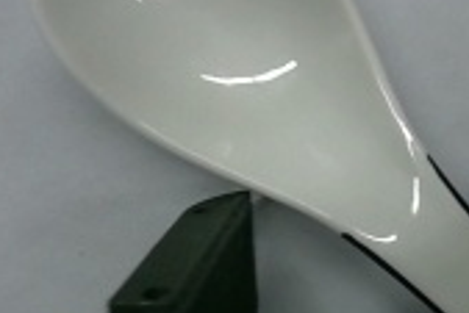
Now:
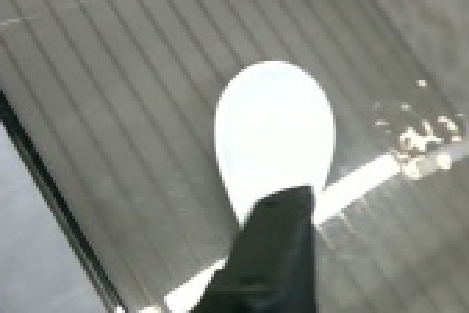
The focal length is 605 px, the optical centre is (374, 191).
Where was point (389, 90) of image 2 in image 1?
out of view
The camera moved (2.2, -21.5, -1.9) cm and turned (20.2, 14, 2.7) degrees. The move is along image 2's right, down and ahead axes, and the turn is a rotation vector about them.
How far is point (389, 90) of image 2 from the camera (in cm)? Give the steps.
In image 1: out of view, so can't triangulate
Estimated depth ~ 25.1 cm
